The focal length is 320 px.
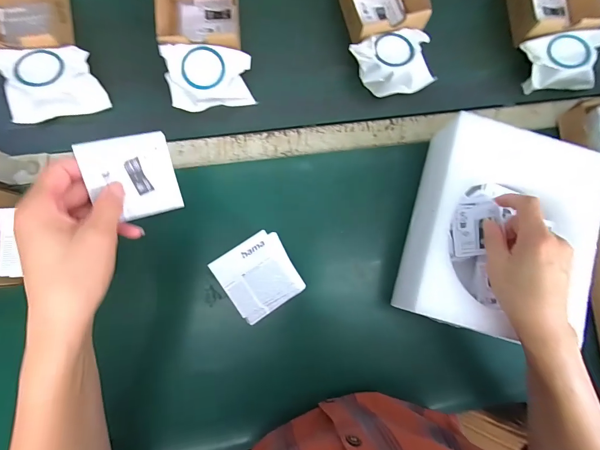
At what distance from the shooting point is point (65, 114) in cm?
42.8

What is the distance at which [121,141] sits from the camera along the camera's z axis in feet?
0.952

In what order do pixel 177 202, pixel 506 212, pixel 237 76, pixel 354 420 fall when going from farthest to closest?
pixel 237 76 > pixel 506 212 > pixel 177 202 > pixel 354 420

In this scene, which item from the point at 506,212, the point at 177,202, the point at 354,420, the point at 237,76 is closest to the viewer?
the point at 354,420

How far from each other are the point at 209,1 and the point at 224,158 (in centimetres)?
22.6

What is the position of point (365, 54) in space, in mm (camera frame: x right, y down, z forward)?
(85, -220, 417)

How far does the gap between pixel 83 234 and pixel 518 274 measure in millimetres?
382

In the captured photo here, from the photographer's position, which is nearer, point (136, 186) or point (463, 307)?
point (136, 186)

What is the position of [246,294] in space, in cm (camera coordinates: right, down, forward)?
(-5.9, 7.8, 35.6)

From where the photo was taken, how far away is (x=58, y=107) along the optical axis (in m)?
0.420

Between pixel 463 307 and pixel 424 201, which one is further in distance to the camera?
pixel 424 201

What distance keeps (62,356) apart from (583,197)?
0.540m

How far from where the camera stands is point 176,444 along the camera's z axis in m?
0.393

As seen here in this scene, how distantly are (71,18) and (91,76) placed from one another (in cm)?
10.5

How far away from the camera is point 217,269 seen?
1.165 ft

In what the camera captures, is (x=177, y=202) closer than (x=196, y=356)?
Yes

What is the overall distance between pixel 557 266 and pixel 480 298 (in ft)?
0.328

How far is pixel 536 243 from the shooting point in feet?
0.961

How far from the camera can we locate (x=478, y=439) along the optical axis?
0.456m

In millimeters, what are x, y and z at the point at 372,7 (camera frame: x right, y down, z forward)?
(104, -311, 462)

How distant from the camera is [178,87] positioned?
0.405 metres

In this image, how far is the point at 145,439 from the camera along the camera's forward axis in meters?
0.381

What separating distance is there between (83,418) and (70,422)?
0.014 metres
